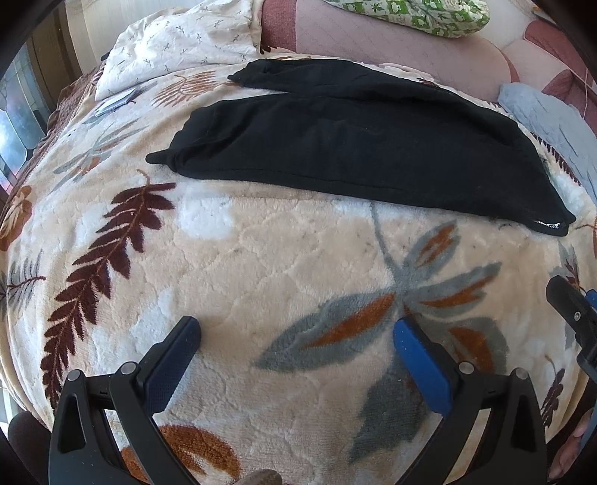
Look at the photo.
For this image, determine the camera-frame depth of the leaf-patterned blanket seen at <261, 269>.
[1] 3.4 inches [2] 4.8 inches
2
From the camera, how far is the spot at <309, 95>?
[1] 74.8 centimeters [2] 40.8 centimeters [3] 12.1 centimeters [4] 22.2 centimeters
4
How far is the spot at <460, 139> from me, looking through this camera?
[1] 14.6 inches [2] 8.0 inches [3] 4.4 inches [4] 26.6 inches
2
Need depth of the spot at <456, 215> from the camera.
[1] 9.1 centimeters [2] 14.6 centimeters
2
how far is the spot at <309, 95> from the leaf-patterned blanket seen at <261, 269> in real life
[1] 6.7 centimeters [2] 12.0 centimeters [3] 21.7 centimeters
3
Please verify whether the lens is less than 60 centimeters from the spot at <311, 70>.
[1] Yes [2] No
1
